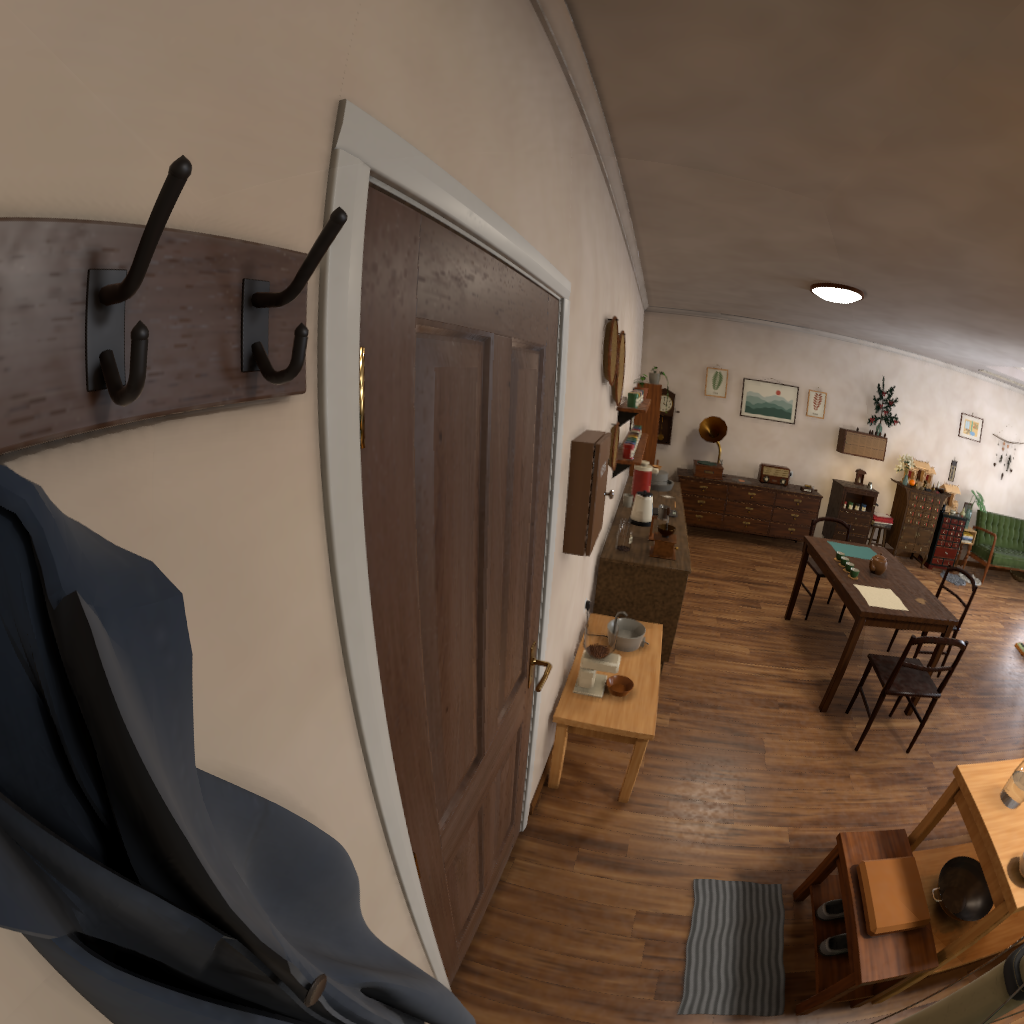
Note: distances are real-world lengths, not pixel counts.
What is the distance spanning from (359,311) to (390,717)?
45.1 centimetres

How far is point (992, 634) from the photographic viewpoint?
8.824 ft

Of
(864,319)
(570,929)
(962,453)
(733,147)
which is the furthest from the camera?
(962,453)

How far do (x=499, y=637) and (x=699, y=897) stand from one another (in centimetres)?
151.7

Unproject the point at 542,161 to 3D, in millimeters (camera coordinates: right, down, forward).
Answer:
(61, -705, 734)

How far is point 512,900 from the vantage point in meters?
1.31

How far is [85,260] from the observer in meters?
0.12

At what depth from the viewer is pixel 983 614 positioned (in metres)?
3.06

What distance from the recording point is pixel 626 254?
247.3 cm

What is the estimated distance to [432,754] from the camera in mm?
677

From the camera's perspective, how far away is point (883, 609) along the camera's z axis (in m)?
2.00

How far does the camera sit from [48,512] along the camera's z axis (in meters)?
0.08

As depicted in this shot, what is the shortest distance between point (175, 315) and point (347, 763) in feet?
1.42

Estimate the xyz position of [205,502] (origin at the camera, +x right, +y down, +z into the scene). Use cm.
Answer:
(-18.6, -0.6, 23.6)

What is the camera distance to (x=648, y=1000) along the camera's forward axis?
861mm

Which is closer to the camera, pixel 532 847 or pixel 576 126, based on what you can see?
pixel 576 126

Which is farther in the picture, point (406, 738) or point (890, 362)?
point (890, 362)

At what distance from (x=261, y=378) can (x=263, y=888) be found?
351 millimetres

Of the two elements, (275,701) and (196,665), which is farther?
(275,701)

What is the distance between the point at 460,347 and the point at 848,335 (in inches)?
227.74

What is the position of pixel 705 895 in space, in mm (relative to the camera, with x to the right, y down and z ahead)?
(771, 1528, 1260)

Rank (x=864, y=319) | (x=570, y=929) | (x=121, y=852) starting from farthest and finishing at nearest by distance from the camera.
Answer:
(x=864, y=319)
(x=570, y=929)
(x=121, y=852)

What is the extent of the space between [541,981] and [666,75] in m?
2.79
